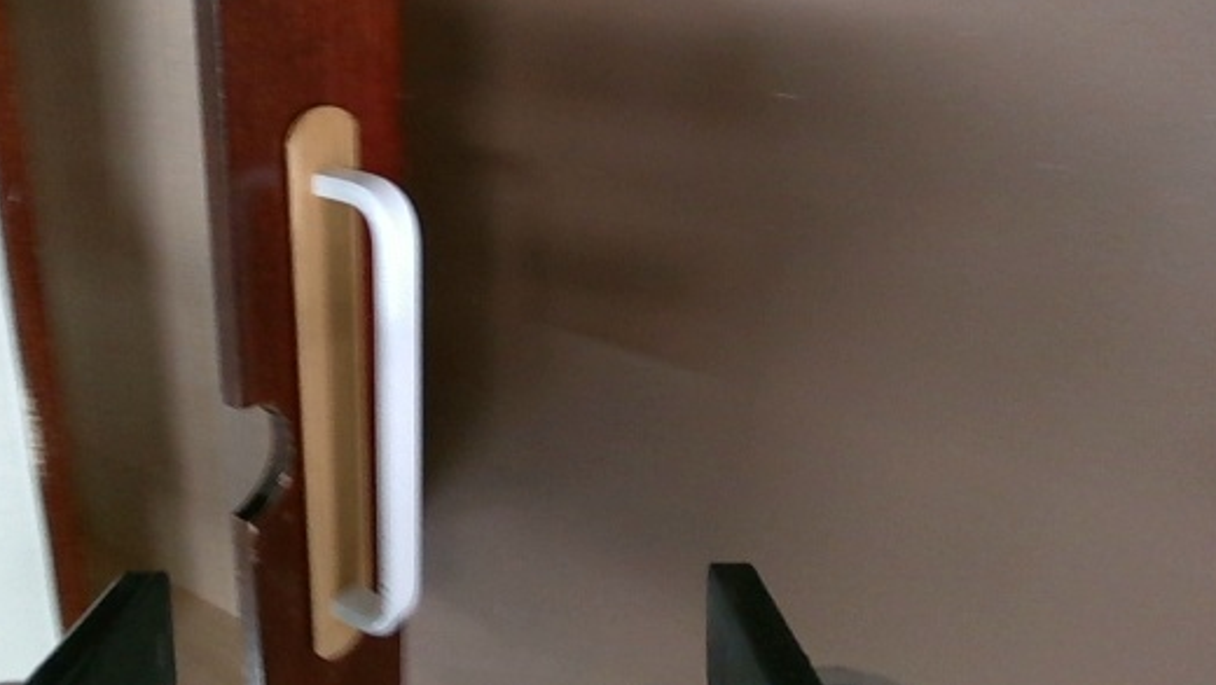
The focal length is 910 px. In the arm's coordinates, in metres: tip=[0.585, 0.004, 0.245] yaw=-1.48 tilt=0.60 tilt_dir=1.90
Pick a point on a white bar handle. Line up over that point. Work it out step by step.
White bar handle: at (394, 400)
Spot straight below the gripper: (806, 221)
Error right in the picture ≈ -0.093 m
Error up in the picture ≈ -0.040 m
Picture right, in the arm's axes = (cos(yaw), sin(yaw)) = (cos(-1.48), sin(-1.48)) = (0.091, -0.996)
Picture up, in the arm's axes = (-sin(yaw), cos(yaw)) = (0.996, 0.091)
Move = error right × picture right + error up × picture up = -0.093 × (0.091, -0.996) + (-0.040) × (0.996, 0.091) = (-0.048, 0.089) m
Goal = tip + move = (0.585, 0.004) + (-0.048, 0.089) = (0.537, 0.093) m
Length of the move = √((-0.048)² + 0.089²) = 0.101 m
Lined up before the move (within 0.02 m)? 0.101 ≥ 0.02, so no
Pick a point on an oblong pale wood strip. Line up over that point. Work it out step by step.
Oblong pale wood strip: at (323, 377)
Spot straight below the gripper: (806, 221)
Error right in the picture ≈ -0.114 m
Error up in the picture ≈ -0.033 m
Picture right, in the arm's axes = (cos(yaw), sin(yaw)) = (cos(-1.48), sin(-1.48)) = (0.091, -0.996)
Picture up, in the arm's axes = (-sin(yaw), cos(yaw)) = (0.996, 0.091)
Move = error right × picture right + error up × picture up = -0.114 × (0.091, -0.996) + (-0.033) × (0.996, 0.091) = (-0.043, 0.111) m
Goal = tip + move = (0.585, 0.004) + (-0.043, 0.111) = (0.542, 0.115) m
Length of the move = √((-0.043)² + 0.111²) = 0.119 m
Lined up before the move (within 0.02 m)? 0.119 ≥ 0.02, so no
